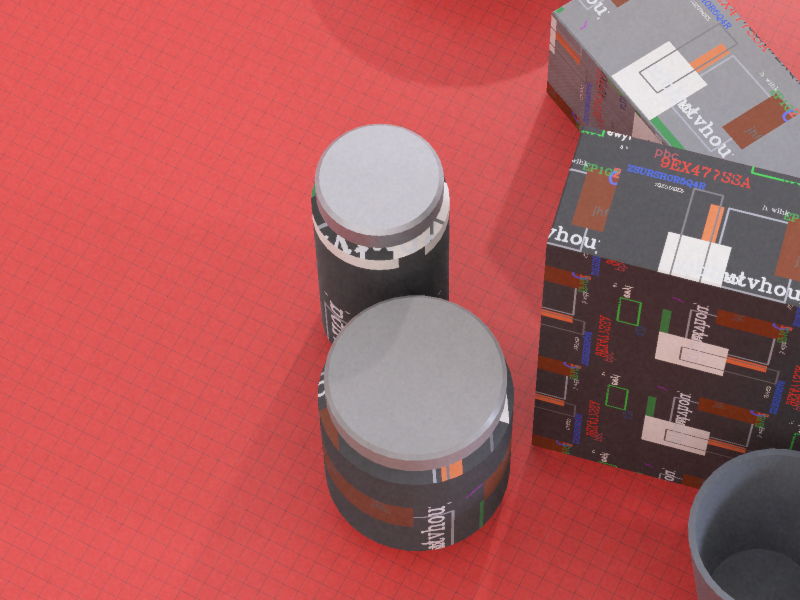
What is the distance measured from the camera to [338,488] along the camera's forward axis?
1.15 meters

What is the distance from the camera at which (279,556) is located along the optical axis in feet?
3.85

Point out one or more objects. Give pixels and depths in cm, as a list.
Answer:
- jar (378,222): 109.8 cm

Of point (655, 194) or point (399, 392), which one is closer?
point (655, 194)

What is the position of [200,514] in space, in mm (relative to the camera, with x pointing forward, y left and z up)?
(1183, 92, -99)

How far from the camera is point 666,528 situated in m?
1.18

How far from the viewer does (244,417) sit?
3.955ft

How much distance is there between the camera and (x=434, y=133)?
50.21 inches

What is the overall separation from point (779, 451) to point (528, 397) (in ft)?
0.49

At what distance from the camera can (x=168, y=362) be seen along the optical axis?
4.000ft

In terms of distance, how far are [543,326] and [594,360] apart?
0.03 m

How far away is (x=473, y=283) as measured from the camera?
4.056 ft

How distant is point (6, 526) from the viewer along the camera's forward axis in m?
1.18

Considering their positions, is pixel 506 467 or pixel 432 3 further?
pixel 432 3

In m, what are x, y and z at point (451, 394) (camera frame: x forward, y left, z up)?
(1.096, -0.022, -0.040)

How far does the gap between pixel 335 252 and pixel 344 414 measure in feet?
0.25

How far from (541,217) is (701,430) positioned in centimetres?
17.0

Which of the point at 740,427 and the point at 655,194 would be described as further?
the point at 740,427
